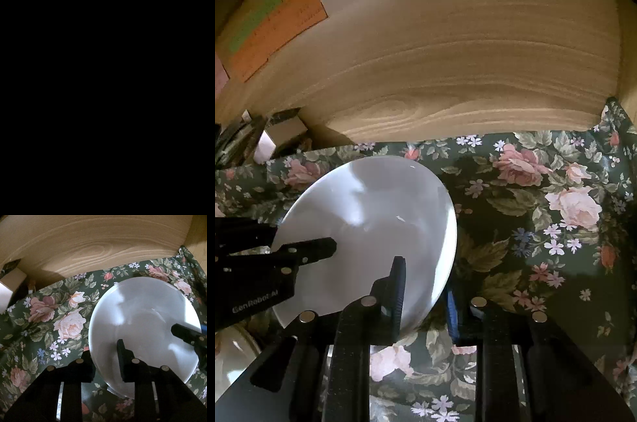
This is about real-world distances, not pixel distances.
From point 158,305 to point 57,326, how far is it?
0.536 feet

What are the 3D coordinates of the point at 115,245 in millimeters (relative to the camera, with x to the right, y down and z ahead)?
(22, -150, 157)

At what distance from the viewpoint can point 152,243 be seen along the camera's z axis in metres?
0.163

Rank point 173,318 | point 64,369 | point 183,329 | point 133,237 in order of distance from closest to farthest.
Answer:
point 64,369 < point 183,329 < point 173,318 < point 133,237

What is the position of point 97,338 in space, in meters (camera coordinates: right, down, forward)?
(-0.006, 0.020, 0.099)

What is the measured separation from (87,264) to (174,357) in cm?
23.2

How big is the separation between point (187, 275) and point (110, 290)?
0.944 feet

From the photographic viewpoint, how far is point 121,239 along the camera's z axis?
147 mm

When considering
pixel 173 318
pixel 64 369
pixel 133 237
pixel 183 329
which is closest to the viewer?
pixel 64 369

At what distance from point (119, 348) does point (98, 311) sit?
0.046 meters

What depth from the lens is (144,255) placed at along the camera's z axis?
0.198 meters

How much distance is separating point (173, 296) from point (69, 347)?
0.558 feet

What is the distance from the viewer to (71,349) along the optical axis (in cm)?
13.2

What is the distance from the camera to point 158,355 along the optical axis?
0.119m

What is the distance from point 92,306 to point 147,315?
3.60 inches

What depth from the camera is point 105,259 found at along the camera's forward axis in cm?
18.4

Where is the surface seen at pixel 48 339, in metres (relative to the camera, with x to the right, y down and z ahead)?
(-0.089, 0.034, 0.137)

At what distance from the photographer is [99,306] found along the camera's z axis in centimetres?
10.1

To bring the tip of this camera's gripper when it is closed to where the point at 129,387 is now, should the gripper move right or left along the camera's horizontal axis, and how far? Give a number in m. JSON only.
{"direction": "right", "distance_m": 0.022}

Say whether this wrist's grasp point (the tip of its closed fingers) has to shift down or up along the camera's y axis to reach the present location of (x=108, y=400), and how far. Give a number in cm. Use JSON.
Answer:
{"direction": "down", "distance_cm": 7.7}

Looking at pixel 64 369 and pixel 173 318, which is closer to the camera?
pixel 64 369

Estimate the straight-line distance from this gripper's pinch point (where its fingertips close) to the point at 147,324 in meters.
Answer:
0.065

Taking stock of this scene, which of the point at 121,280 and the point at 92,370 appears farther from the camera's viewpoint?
the point at 121,280

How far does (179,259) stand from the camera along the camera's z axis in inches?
7.61

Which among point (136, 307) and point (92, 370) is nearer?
point (92, 370)

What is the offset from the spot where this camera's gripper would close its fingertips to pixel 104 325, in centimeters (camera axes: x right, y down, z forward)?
(-0.4, -2.6, -1.7)

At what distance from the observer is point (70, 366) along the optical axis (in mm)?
71
